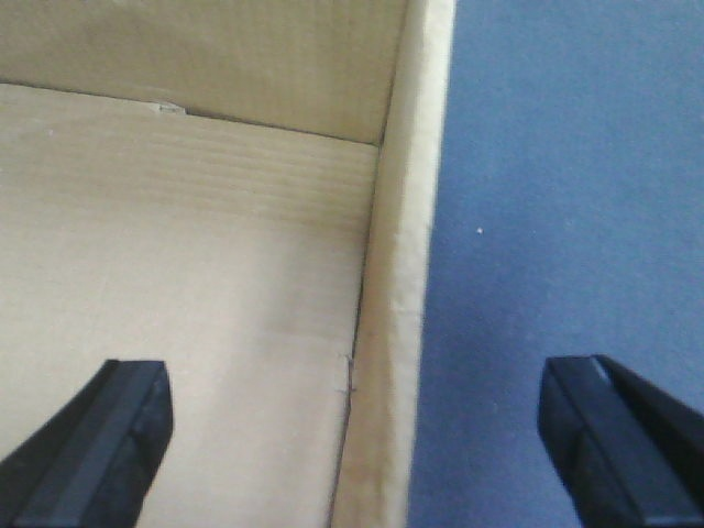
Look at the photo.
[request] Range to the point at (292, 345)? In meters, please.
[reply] approximately 0.275m
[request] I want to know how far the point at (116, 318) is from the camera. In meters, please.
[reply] approximately 0.282m
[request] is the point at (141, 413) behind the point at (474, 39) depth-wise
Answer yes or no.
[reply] no
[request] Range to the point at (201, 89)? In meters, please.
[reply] approximately 0.308m
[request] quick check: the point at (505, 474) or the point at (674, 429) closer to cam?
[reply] the point at (674, 429)
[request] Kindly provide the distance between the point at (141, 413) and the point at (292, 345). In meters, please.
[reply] approximately 0.184m
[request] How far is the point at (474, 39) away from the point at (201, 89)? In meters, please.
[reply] approximately 0.211m
